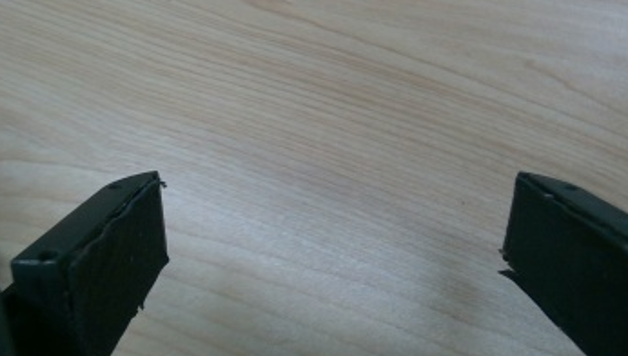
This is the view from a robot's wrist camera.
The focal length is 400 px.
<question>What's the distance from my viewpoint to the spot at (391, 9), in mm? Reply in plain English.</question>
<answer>The spot at (391, 9) is at a depth of 161 millimetres.</answer>
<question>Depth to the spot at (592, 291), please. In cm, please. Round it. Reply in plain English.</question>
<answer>The spot at (592, 291) lies at roughly 7 centimetres from the camera.</answer>
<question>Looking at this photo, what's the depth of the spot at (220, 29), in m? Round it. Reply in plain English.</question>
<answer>The estimated depth of the spot at (220, 29) from the camera is 0.16 metres.</answer>
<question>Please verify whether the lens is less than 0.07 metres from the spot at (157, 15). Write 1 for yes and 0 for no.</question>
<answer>0</answer>
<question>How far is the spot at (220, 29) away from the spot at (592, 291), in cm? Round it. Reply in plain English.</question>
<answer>Between the spot at (220, 29) and the spot at (592, 291), the distance is 15 centimetres.</answer>
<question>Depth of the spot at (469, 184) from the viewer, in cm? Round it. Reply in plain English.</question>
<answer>The camera is separated from the spot at (469, 184) by 13 centimetres.</answer>
